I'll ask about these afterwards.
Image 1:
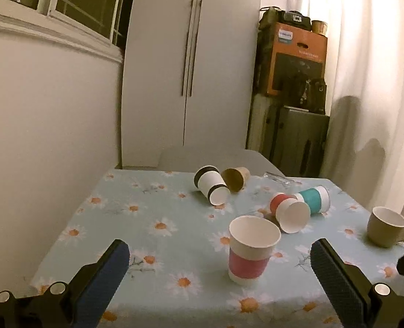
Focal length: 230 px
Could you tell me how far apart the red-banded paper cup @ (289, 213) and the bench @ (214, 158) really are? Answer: 622 mm
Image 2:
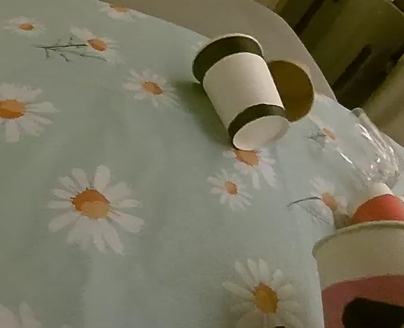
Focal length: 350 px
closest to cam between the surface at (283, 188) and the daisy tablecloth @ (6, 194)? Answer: the daisy tablecloth @ (6, 194)
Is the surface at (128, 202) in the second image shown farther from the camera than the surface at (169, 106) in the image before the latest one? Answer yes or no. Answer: no
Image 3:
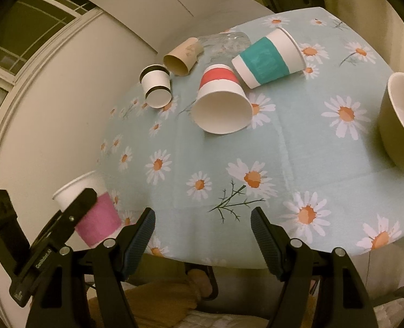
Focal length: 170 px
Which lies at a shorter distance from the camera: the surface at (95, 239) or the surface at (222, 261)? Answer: the surface at (95, 239)
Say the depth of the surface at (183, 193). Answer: 237 mm
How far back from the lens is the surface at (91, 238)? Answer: 136 mm
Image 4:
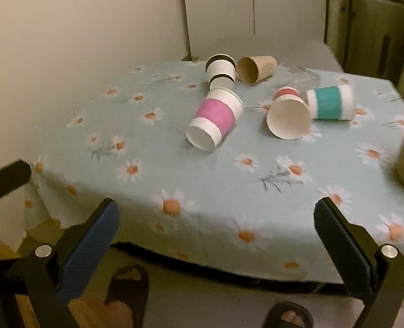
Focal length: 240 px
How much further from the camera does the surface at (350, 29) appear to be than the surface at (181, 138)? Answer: 509 mm
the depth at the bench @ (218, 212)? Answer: 302 mm
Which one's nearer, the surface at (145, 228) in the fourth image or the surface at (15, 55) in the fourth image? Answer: the surface at (145, 228) in the fourth image
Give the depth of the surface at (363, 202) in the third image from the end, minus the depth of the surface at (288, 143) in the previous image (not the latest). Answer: 141 mm
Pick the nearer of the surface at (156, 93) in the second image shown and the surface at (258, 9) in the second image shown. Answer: the surface at (156, 93) in the second image shown
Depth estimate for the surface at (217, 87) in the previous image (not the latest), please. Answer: 171 mm
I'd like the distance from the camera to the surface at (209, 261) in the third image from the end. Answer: 223 mm
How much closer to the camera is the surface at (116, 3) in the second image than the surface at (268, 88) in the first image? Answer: 912 mm
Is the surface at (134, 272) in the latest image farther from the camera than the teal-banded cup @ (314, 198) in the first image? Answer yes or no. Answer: yes
